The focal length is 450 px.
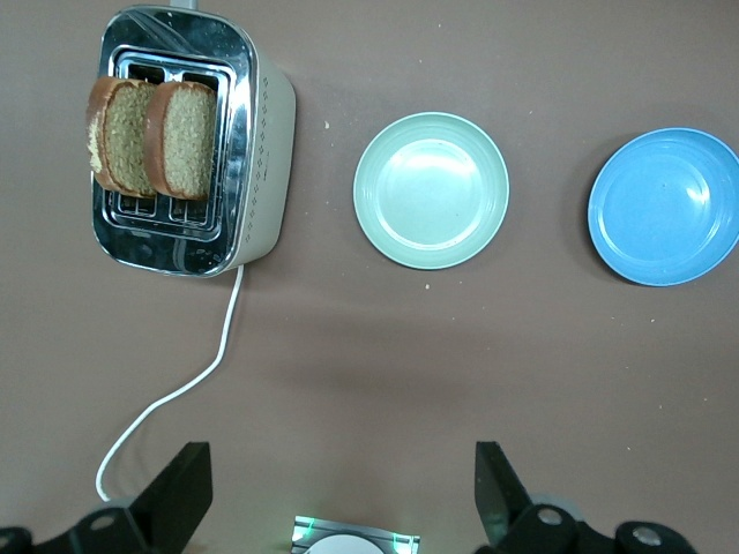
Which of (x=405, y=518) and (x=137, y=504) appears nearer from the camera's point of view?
(x=137, y=504)

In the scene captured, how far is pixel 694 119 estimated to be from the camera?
55.9 centimetres

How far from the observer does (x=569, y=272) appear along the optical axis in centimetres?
60.2

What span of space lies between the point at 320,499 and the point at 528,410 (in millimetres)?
341

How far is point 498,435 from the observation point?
2.130 feet

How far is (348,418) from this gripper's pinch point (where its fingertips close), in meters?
0.512

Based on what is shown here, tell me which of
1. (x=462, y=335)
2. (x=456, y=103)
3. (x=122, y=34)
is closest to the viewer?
(x=122, y=34)

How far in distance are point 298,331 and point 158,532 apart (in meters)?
0.526

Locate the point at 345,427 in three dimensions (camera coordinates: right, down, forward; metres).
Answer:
(-0.041, 0.215, 0.660)

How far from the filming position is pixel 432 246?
1.962 ft

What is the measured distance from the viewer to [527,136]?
0.575 metres

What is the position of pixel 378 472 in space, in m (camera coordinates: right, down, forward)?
(0.007, 0.287, 0.670)

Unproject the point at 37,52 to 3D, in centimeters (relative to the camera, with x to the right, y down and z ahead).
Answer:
(-44.6, -30.5, 59.1)

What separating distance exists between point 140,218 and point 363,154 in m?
0.286

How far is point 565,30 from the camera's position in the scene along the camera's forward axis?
1.808ft

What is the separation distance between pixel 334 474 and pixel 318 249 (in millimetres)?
342

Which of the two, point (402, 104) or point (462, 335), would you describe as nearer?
point (402, 104)

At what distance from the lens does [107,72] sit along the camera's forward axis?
1.357 feet

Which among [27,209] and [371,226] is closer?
[371,226]

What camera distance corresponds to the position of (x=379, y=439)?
2.165 feet

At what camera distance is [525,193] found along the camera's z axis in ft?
1.926

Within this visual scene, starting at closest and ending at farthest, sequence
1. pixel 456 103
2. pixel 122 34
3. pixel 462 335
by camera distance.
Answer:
pixel 122 34 < pixel 456 103 < pixel 462 335

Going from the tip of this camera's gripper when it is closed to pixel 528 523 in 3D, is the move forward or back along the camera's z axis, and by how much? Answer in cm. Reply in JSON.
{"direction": "back", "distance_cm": 6.2}

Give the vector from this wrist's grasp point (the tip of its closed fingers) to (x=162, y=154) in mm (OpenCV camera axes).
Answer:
(-172, -173, 220)

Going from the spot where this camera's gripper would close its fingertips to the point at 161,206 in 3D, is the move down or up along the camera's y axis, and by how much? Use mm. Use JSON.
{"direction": "up", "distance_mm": 137}

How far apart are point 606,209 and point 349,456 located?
1.635 feet

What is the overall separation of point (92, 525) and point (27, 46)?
0.729m
